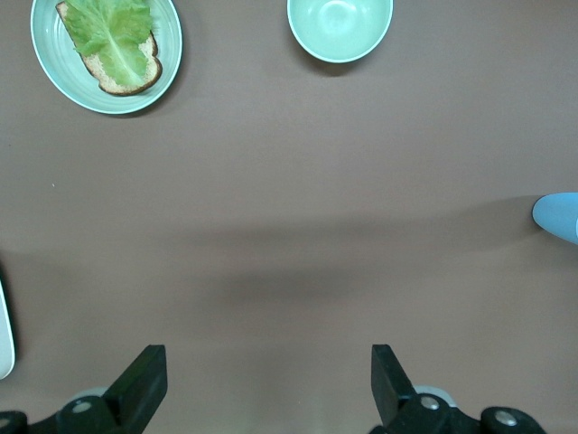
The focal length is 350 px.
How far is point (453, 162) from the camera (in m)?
0.537
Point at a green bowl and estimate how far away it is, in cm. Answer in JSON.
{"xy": [336, 31], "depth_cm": 48.5}
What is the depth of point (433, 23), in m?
0.497
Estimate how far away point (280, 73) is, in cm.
50.6
